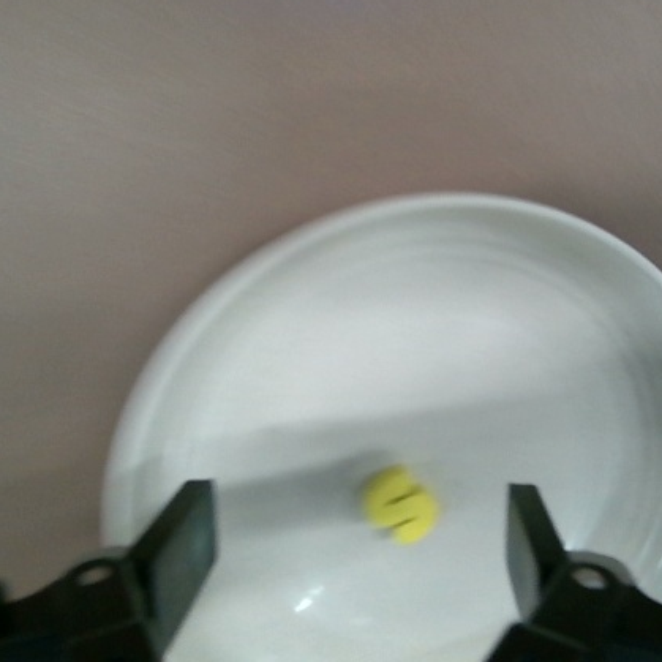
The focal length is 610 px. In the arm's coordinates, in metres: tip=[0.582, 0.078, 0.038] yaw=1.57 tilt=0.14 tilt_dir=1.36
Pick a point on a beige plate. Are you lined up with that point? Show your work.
Beige plate: at (591, 300)
Where the gripper would land: (356, 452)
Error right in the picture ≈ 0.075 m
Error up in the picture ≈ 0.049 m
Picture right, in the arm's axes = (cos(yaw), sin(yaw)) = (cos(1.57), sin(1.57)) = (0.001, 1.000)
Picture up, in the arm's axes = (-sin(yaw), cos(yaw)) = (-1.000, 0.001)
Move = error right × picture right + error up × picture up = 0.075 × (0.001, 1.000) + 0.049 × (-1.000, 0.001) = (-0.049, 0.075) m
New position = tip + move = (0.582, 0.078) + (-0.049, 0.075) = (0.533, 0.153) m
Length of the move = √((-0.049)² + 0.075²) = 0.090 m
Lined up (within 0.02 m)? 0.090 ≥ 0.02, so no
